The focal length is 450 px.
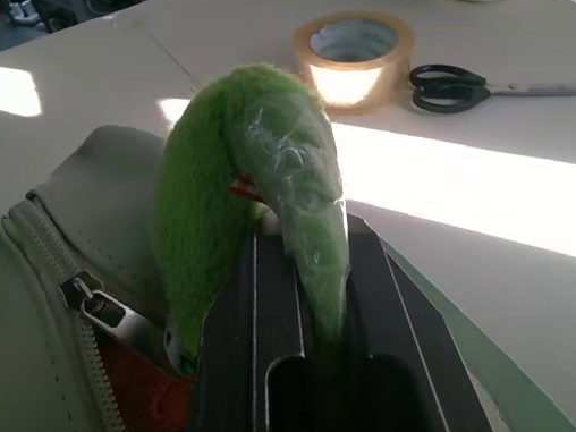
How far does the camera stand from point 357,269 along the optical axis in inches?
2.65

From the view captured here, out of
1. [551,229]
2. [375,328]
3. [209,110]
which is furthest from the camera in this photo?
[551,229]

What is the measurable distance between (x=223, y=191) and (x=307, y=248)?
2.3cm

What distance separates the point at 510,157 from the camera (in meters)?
0.349

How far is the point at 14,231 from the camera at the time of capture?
0.378 ft

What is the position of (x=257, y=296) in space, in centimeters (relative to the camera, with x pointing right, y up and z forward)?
(-0.4, -1.1, 6.1)

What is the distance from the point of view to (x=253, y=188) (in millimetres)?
80

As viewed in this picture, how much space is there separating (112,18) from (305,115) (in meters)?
0.593

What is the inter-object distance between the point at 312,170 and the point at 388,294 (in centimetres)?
2.1

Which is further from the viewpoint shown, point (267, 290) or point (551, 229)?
point (551, 229)

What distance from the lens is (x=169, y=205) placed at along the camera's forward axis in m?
0.087

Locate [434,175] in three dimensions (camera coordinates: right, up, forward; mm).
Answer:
(110, 31, 345)

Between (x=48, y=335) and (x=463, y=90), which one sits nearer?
(x=48, y=335)

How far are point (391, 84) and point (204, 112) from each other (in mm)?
352

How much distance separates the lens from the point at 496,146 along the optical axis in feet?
1.173

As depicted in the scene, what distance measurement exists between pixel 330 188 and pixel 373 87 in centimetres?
35.3

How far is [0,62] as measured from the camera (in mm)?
523

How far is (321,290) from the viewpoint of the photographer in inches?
2.55

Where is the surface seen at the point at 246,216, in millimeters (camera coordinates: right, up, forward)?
(-8, 0, 83)

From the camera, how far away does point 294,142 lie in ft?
0.239

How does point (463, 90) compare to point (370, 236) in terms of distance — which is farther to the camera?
point (463, 90)

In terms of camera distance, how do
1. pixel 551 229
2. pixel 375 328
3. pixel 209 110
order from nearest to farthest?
pixel 375 328 → pixel 209 110 → pixel 551 229
